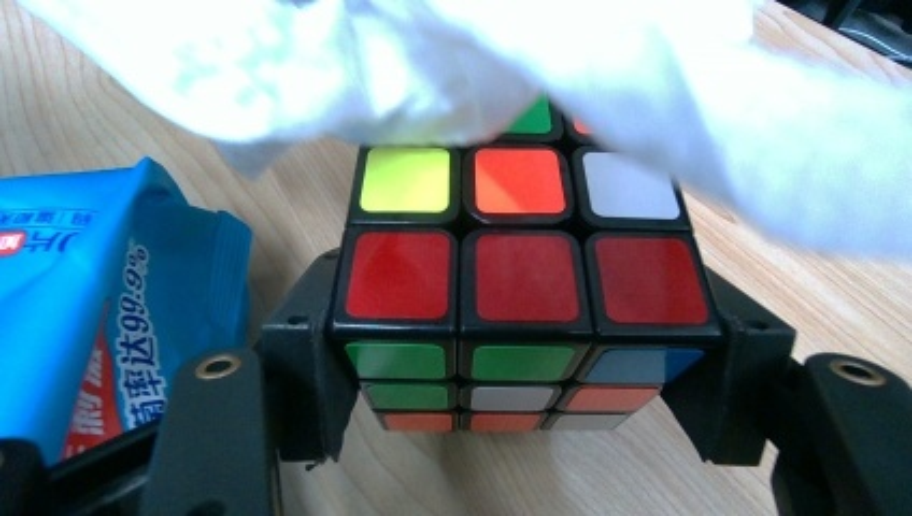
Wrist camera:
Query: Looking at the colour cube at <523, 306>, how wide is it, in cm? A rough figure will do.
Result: 6 centimetres
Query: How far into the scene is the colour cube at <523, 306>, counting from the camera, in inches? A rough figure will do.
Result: 3 inches
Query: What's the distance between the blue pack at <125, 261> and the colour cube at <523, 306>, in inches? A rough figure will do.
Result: 3 inches
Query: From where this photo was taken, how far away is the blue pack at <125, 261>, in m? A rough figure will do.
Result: 0.09 metres
